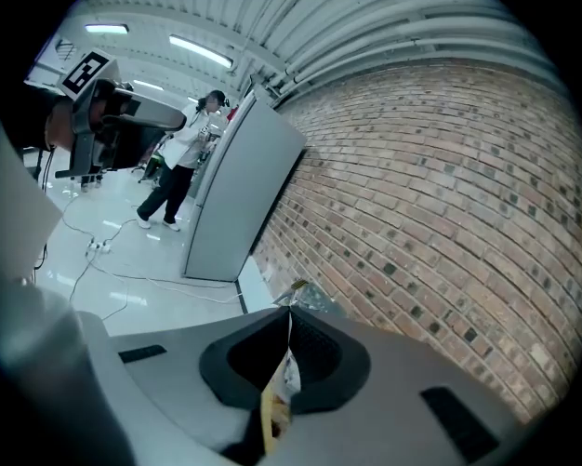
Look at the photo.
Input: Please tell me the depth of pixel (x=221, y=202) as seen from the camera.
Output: 36.6 inches
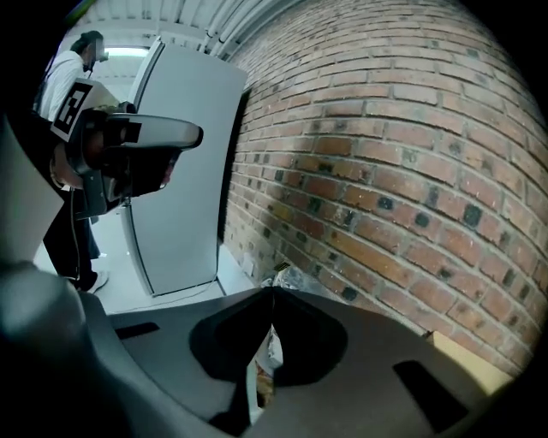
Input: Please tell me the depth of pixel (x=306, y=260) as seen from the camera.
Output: 15.5 inches
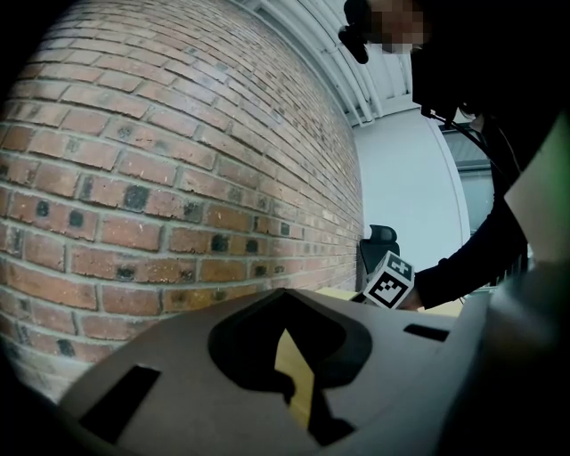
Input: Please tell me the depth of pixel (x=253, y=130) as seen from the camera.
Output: 13.6 inches
